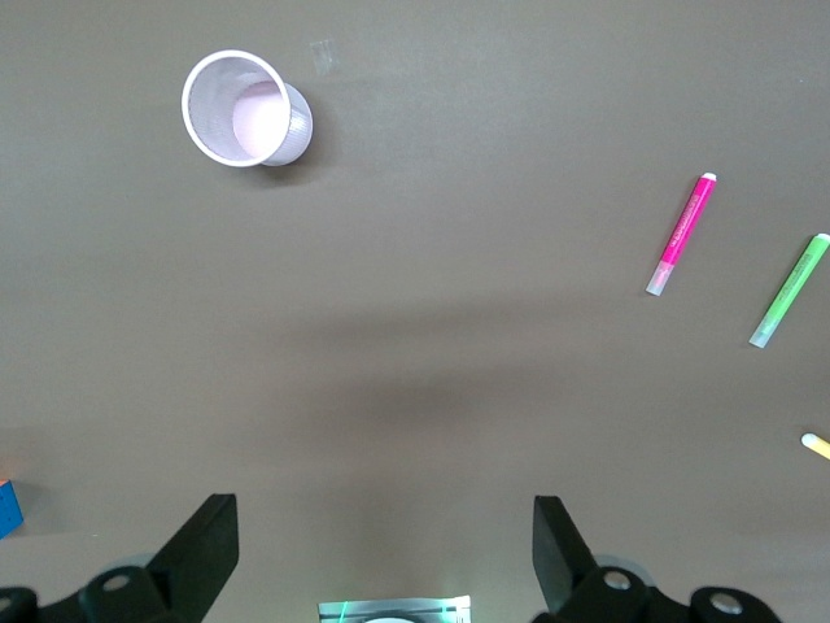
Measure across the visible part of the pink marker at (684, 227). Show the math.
Actual size ≈ 13.1 cm
Endpoints: (653, 293), (711, 173)
Apparent size = sqrt((711 - 653)^2 + (293 - 173)^2) = 133 px
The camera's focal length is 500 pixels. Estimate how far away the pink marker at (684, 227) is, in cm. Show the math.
Distance from the camera = focal length * actual size / apparent size = 500 * 13.1 / 133 = 49.2 cm
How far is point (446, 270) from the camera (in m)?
0.536
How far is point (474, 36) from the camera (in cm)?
47.8
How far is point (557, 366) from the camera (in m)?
0.562
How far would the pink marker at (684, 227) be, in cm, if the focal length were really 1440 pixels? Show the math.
Distance from the camera = focal length * actual size / apparent size = 1440 * 13.1 / 133 = 141.8 cm
